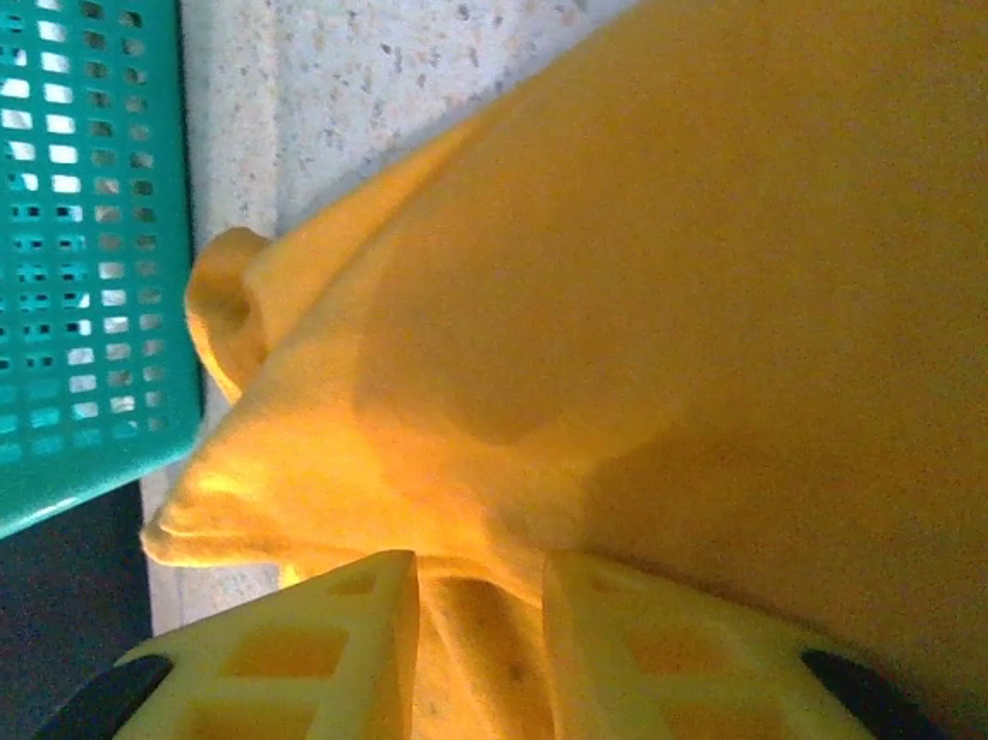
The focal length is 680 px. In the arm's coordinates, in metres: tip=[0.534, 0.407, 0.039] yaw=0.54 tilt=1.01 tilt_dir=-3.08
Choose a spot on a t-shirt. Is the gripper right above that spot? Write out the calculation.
T-shirt: at (691, 225)
Spot straight below the gripper: (528, 569)
Error right in the picture: about 0.026 m
Error up in the picture: about 0.047 m
Picture right, in the arm's axes = (cos(yaw), sin(yaw)) = (cos(0.54), sin(0.54)) = (0.858, 0.514)
Picture up, in the arm's axes = (-sin(yaw), cos(yaw)) = (-0.514, 0.858)
Move = error right * picture right + error up * picture up = 0.026 * (0.858, 0.514) + 0.047 * (-0.514, 0.858) = (-0.002, 0.054) m
New position = tip + move = (0.534, 0.407) + (-0.002, 0.054) = (0.532, 0.461) m
Length of the move = sqrt((-0.002)^2 + 0.054^2) = 0.054 m
Lined up (within 0.02 m)? 0.054 >= 0.02, so no
